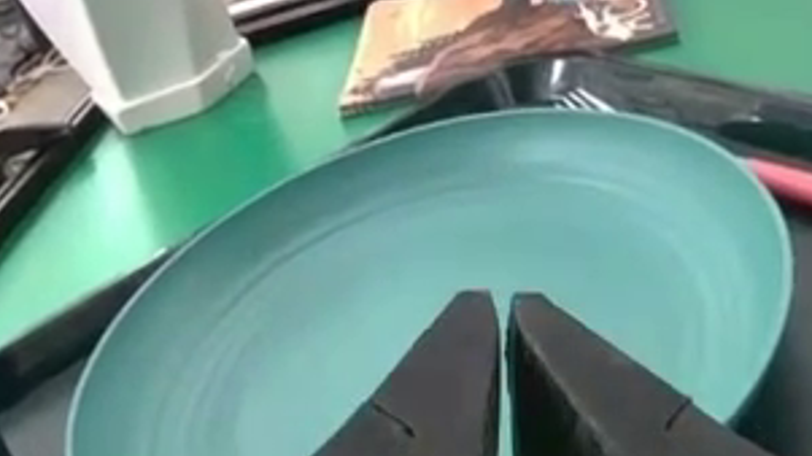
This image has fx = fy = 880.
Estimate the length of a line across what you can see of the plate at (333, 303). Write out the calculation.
Physical size ≈ 25.6 cm
Opposite edges: (93, 357), (786, 235)
Size in pixels = sqrt((786 - 93)^2 + (357 - 235)^2) = 704 px
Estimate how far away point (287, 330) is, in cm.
37.4
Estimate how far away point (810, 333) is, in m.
0.29
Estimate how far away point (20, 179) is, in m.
0.62
